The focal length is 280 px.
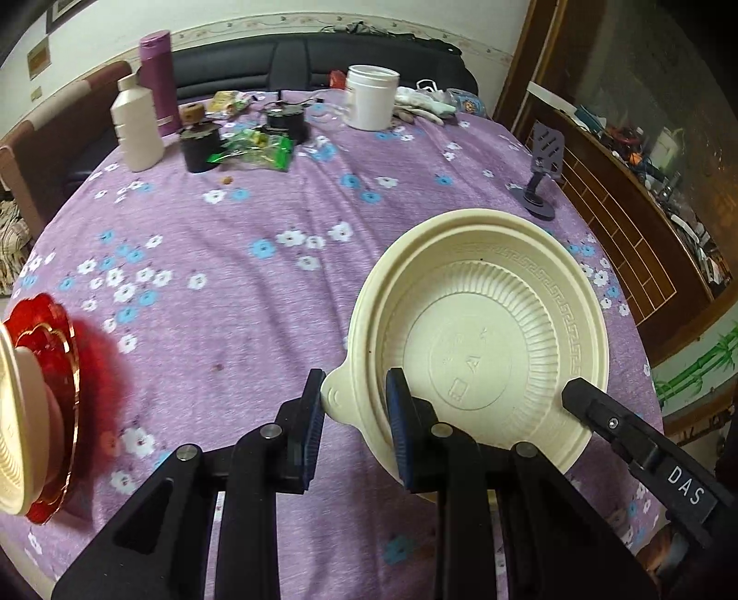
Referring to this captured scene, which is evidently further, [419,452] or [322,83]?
[322,83]

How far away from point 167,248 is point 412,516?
1.054 feet

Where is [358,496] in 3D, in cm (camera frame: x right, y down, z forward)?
(0.2, 12.7, 15.6)

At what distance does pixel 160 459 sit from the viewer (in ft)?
0.473

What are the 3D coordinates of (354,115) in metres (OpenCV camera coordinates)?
(-0.002, -0.313, 0.401)

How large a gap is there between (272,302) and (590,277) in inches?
15.99

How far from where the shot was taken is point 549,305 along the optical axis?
14.8 cm

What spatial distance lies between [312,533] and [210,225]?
0.290m

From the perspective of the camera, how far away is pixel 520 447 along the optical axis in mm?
65

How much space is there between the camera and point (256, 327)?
21.4 centimetres

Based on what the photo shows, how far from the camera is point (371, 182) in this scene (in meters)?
0.328

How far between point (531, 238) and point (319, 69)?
142.9 centimetres

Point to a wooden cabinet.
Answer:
(646, 222)

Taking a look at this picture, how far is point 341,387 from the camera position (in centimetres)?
10.8

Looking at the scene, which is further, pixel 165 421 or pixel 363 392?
pixel 165 421

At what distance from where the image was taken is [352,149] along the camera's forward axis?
377 mm

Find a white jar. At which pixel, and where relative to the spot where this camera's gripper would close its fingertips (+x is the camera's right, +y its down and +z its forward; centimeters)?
(371, 97), offset (2.7, -36.2, 23.8)

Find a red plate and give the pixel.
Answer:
[51, 406]

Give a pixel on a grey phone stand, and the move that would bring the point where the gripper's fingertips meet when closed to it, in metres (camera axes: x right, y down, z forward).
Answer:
(538,173), offset (0.276, -0.229, 0.199)

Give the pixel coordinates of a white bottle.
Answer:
(136, 127)

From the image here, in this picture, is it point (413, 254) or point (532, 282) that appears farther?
point (532, 282)

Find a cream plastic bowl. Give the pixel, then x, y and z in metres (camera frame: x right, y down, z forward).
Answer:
(480, 333), at (0.076, 0.019, 0.162)

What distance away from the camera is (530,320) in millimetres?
159
